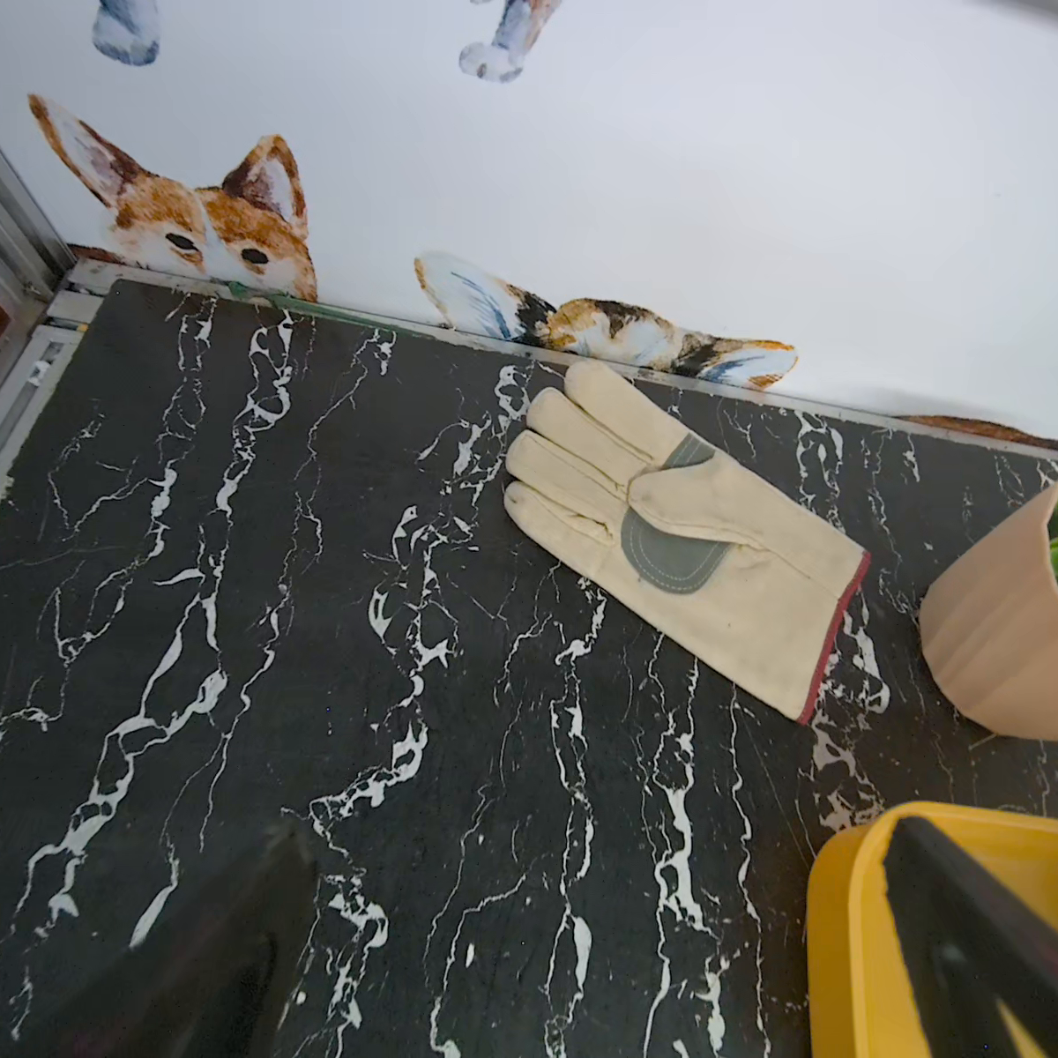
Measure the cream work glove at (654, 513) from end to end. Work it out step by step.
Physical size ≈ 24.0 cm
Edge pixels: (527, 423), (832, 639)
Size in pixels = √((832 - 527)² + (639 - 423)²) = 374 px
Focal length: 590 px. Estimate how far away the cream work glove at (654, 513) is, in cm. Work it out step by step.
Depth = focal length · physical size / size in pixels = 590 · 24.0 / 374 = 37.9 cm
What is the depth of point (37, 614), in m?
0.304
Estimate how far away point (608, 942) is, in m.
0.294
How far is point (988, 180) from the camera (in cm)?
34.1
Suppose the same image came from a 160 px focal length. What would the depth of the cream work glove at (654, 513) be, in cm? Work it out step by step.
Depth = focal length · physical size / size in pixels = 160 · 24.0 / 374 = 10.3 cm
